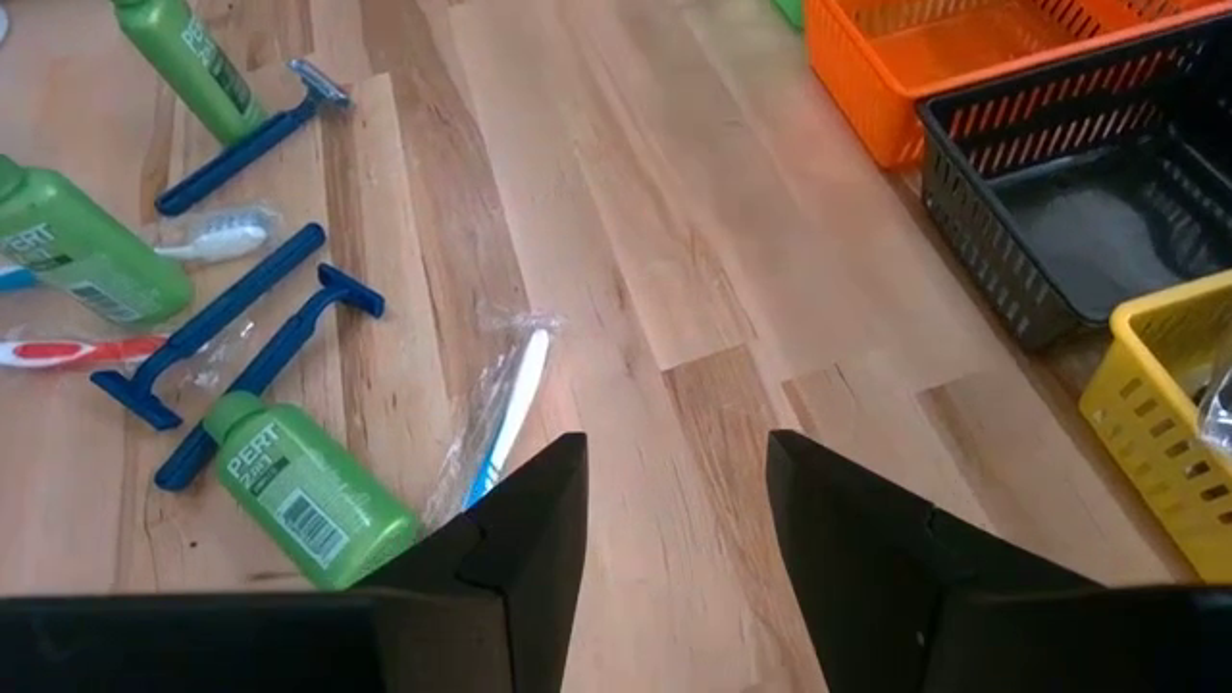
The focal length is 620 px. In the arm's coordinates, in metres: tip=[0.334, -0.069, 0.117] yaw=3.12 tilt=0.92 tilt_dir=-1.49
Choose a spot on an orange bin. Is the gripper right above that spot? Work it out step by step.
Orange bin: at (899, 51)
Spot straight below the gripper: (704, 591)
Gap right in the image ~ 0.122 m
Gap up in the image ~ 0.274 m
Image right, in the arm's axes = (cos(yaw), sin(yaw)) = (cos(3.12), sin(3.12)) = (-1.000, 0.022)
Image up, in the arm's axes = (-sin(yaw), cos(yaw)) = (-0.022, -1.000)
Move = gap right * image right + gap up * image up = 0.122 * (-1.000, 0.022) + 0.274 * (-0.022, -1.000) = (-0.128, -0.271) m
Goal = tip + move = (0.334, -0.069) + (-0.128, -0.271) = (0.206, -0.340) m
Length of the move = sqrt((-0.128)**2 + (-0.271)**2) = 0.300 m
Lined up (within 0.02 m)? 0.300 >= 0.02, so no
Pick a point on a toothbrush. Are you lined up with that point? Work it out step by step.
Toothbrush: at (35, 355)
Spot straight below the gripper: (704, 591)
Gap right in the image ~ -0.300 m
Gap up in the image ~ 0.104 m
Image right, in the arm's axes = (cos(yaw), sin(yaw)) = (cos(3.12), sin(3.12)) = (-1.000, 0.022)
Image up, in the arm's axes = (-sin(yaw), cos(yaw)) = (-0.022, -1.000)
Move = gap right * image right + gap up * image up = -0.300 * (-1.000, 0.022) + 0.104 * (-0.022, -1.000) = (0.298, -0.111) m
Goal = tip + move = (0.334, -0.069) + (0.298, -0.111) = (0.632, -0.180) m
Length of the move = sqrt(0.298**2 + (-0.111)**2) = 0.318 m
Lined up (within 0.02 m)? 0.318 >= 0.02, so no
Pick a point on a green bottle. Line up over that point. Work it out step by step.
Green bottle: at (203, 83)
Spot straight below the gripper: (704, 591)
Gap right in the image ~ -0.249 m
Gap up in the image ~ 0.249 m
Image right, in the arm's axes = (cos(yaw), sin(yaw)) = (cos(3.12), sin(3.12)) = (-1.000, 0.022)
Image up, in the arm's axes = (-sin(yaw), cos(yaw)) = (-0.022, -1.000)
Move = gap right * image right + gap up * image up = -0.249 * (-1.000, 0.022) + 0.249 * (-0.022, -1.000) = (0.244, -0.254) m
Goal = tip + move = (0.334, -0.069) + (0.244, -0.254) = (0.578, -0.323) m
Length of the move = sqrt(0.244**2 + (-0.254)**2) = 0.352 m
Lined up already (within 0.02 m)? 0.352 >= 0.02, so no
